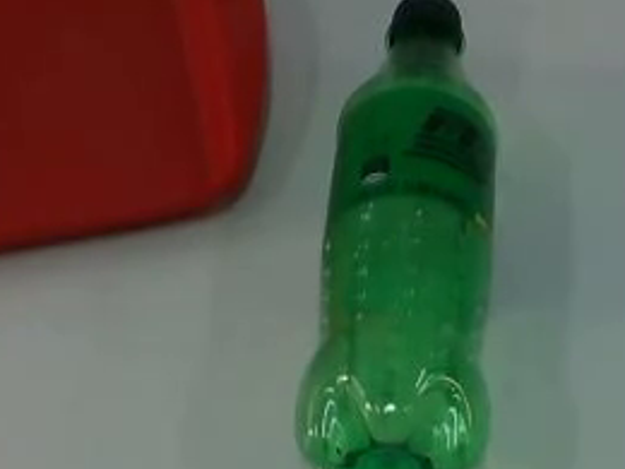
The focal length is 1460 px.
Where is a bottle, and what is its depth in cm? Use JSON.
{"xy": [395, 393], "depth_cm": 45.4}
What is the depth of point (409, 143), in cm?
51.5
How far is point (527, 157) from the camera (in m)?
0.600
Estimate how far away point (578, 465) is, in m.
0.496
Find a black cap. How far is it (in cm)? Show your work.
Location: (426, 15)
Edge pixels: (391, 17), (461, 24)
Size in the image = √((461 − 391)² + (24 − 17)²) = 70 px
Physical size ≈ 2.9 cm
Depth = focal length × physical size ÷ size in the image = 1460 × 2.9 ÷ 70 = 60.5 cm
